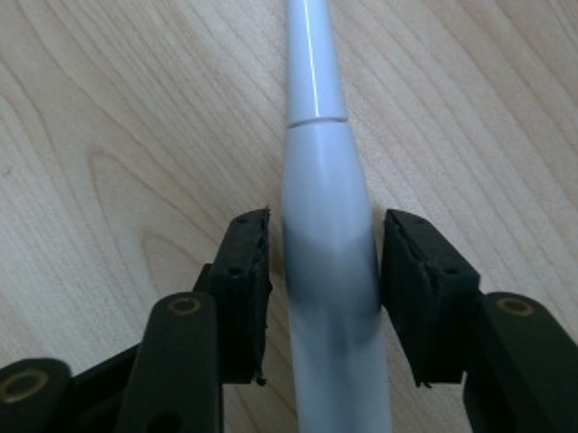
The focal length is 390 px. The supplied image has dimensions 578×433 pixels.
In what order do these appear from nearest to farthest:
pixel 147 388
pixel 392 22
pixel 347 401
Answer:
1. pixel 147 388
2. pixel 347 401
3. pixel 392 22

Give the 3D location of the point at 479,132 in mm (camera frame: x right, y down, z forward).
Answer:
(55, -24, 112)

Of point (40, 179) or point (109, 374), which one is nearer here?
point (109, 374)

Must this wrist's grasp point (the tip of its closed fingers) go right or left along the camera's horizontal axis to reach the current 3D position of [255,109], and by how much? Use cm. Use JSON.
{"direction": "left", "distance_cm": 2.0}

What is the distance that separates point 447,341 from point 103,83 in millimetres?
111

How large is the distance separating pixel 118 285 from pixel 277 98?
0.073 m

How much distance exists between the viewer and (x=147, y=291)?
0.118 meters

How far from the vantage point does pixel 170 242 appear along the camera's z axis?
0.117 meters

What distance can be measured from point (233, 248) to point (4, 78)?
0.093 meters

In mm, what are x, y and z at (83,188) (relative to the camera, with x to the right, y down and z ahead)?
(-60, -8, 116)

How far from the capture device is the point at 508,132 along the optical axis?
11.2 centimetres

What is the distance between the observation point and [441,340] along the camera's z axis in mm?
71

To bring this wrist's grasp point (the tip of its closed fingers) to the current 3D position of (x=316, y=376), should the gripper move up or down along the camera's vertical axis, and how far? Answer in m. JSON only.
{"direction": "down", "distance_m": 0.029}

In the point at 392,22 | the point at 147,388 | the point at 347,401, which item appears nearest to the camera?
the point at 147,388

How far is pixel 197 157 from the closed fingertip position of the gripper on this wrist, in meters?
0.044

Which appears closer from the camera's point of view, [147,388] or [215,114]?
[147,388]

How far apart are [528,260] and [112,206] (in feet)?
0.406

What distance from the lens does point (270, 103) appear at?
4.46 inches

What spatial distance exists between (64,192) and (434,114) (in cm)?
11.1

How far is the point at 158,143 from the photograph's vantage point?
0.115 m

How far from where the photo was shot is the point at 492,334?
0.202ft

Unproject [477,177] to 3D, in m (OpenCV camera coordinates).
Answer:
(0.055, -0.011, 0.113)

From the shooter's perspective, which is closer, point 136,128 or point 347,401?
point 347,401

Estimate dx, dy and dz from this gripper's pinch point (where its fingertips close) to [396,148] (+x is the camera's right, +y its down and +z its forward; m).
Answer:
(0.021, -0.026, 0.001)

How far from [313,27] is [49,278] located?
10.3 centimetres

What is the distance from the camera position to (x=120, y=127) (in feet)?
0.376

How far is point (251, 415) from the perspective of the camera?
0.392ft
